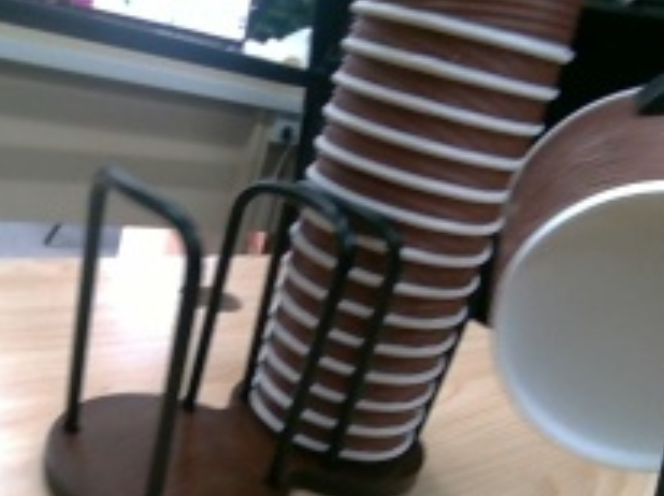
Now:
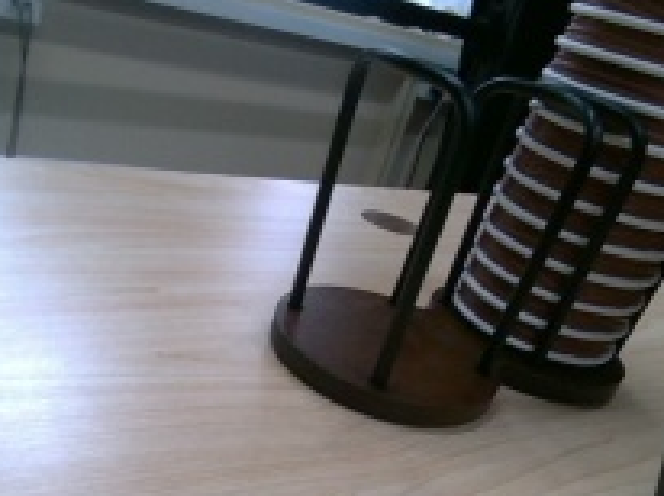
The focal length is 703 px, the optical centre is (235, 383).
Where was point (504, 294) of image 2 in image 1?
[289, 392]
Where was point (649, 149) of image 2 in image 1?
[404, 253]
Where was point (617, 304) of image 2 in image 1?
[402, 399]
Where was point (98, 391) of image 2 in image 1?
out of view
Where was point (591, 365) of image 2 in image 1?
[385, 459]
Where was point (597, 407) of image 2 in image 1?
out of view
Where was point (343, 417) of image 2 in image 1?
out of view
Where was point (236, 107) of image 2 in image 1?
[89, 157]
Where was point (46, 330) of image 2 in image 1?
out of view
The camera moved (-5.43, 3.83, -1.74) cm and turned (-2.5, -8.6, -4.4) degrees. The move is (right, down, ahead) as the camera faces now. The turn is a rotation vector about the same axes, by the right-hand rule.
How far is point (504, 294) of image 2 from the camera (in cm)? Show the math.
Same point in image 1: (289, 392)
Lens distortion: small
Corrected for the turn = (289, 392) rotated by (2.5, 8.6, 4.4) degrees = (397, 369)
Disparity in x = 397 - 504 = -107 px
Pixels from centre = 397 - 235 = 162 px
Depth = (focal length * move right - pixels from centre * move ahead) / disparity = (703 * (-5.43) - 162 * (-1.74)) / (-107) = (-3817.29 - (-281.88)) / (-107) = -3535.41 / (-107) = 33.0 cm
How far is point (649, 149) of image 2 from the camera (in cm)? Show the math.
Same point in image 1: (404, 253)
Lens distortion: small
Corrected for the turn = (404, 253) rotated by (2.5, 8.6, 4.4) degrees = (534, 232)
Disparity in x = 534 - 649 = -115 px
Pixels from centre = 534 - 235 = 299 px
Depth = (focal length * move right - pixels from centre * move ahead) / disparity = (703 * (-5.43) - 299 * (-1.74)) / (-115) = (-3817.29 - (-520.26)) / (-115) = -3297.03 / (-115) = 28.7 cm
